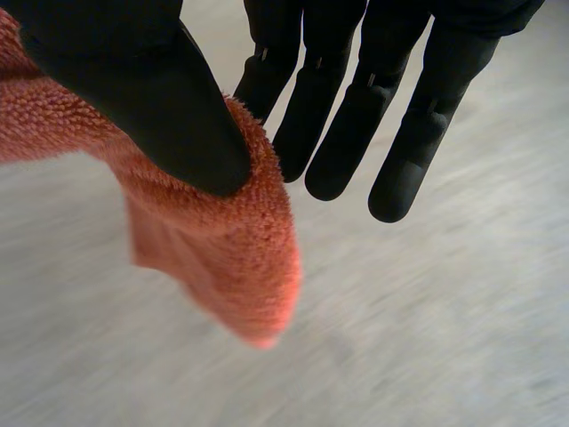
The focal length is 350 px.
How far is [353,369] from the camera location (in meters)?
0.486

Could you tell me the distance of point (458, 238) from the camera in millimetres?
606

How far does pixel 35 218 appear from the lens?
1.641ft

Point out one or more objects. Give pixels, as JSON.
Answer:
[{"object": "towel", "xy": [232, 258]}]

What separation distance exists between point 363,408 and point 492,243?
0.367 meters

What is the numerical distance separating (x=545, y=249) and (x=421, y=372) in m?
0.342

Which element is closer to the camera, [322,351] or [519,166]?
[322,351]

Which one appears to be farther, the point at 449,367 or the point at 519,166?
the point at 519,166

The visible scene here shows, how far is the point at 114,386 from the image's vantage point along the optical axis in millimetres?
433

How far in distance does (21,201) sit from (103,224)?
12.2 centimetres

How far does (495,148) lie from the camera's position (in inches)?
28.41

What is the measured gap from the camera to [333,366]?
0.484 metres

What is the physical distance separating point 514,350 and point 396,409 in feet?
0.703

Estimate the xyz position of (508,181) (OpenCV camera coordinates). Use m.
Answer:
(0.448, -0.057, 0.686)

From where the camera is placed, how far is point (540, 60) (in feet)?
2.879

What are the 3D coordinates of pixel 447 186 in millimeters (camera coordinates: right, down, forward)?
(313, -46, 657)

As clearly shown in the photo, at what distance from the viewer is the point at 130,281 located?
0.488 metres

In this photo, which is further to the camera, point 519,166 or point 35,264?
point 519,166
